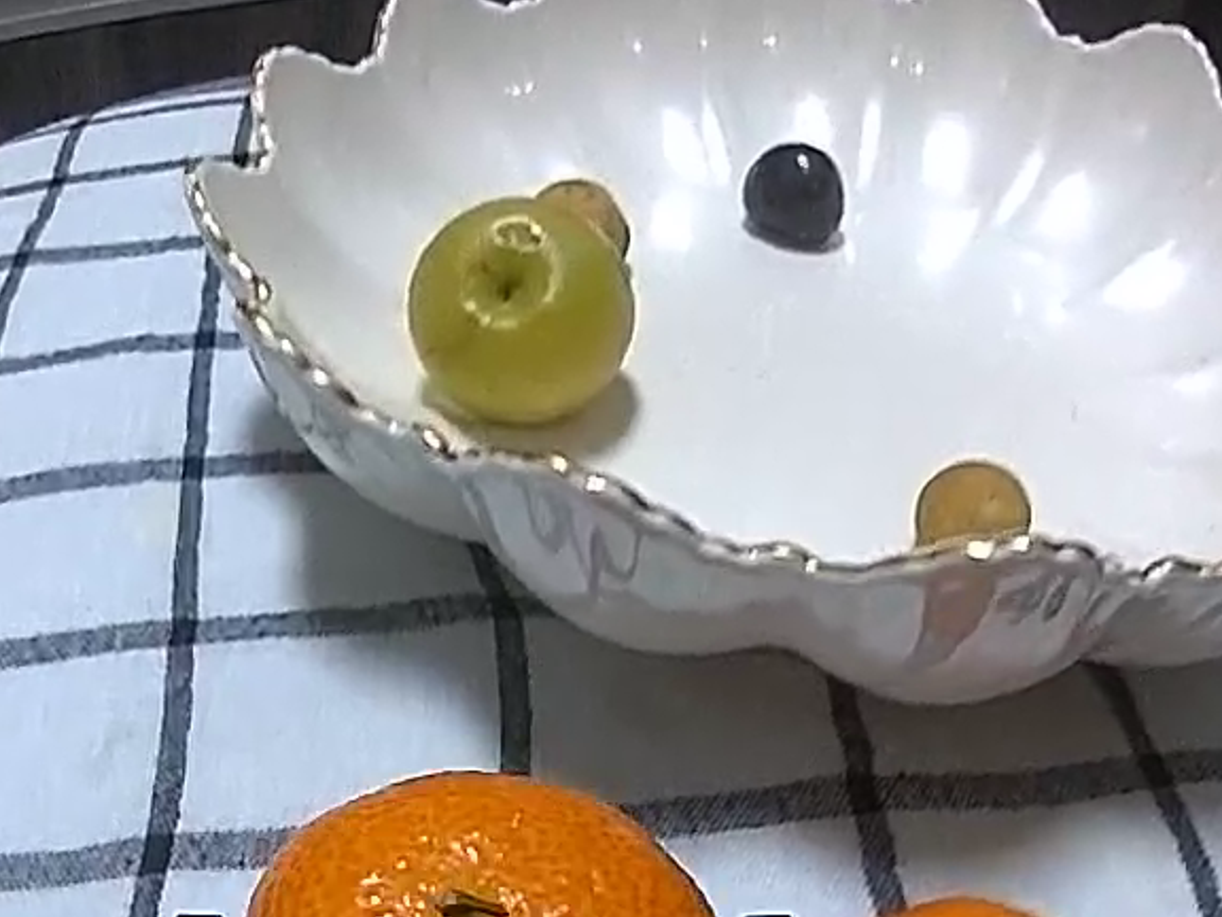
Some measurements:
Of the two, the green apple at column 522, row 298 and the white scalloped bowl, the farther is the white scalloped bowl.
The green apple at column 522, row 298 is roughly 0.047 m across.
